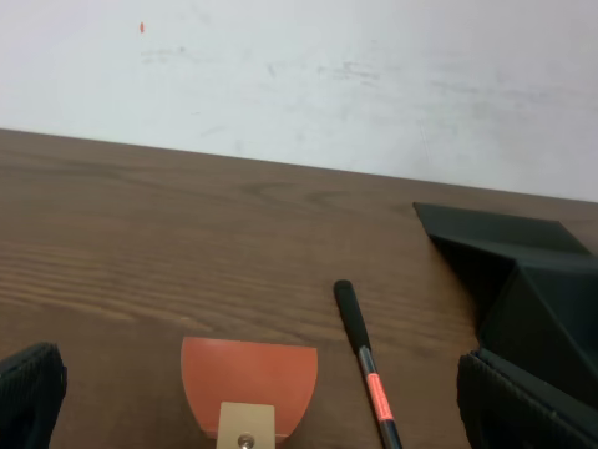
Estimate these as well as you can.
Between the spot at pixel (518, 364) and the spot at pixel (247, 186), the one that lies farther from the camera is the spot at pixel (247, 186).
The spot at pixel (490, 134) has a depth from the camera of 59.4 cm.
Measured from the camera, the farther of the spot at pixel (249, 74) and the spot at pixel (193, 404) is the spot at pixel (249, 74).
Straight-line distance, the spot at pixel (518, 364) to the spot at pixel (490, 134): 38.9 cm.
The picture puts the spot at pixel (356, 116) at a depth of 58.2 cm.
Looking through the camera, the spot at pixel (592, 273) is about 32.2 cm away.
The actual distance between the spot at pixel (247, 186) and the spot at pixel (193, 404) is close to 33.3 cm.
